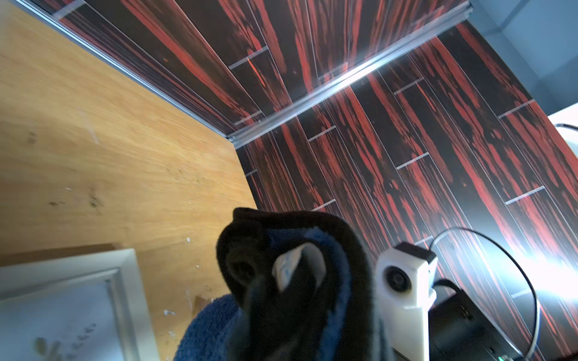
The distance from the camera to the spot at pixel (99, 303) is 202 millimetres.
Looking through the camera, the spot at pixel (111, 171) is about 276 millimetres away.
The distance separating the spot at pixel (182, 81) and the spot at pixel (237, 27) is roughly 176 millimetres.
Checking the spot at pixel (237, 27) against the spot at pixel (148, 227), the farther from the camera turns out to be the spot at pixel (237, 27).
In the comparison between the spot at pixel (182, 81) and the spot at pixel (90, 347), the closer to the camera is the spot at pixel (90, 347).
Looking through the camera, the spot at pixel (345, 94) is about 732 millimetres away.
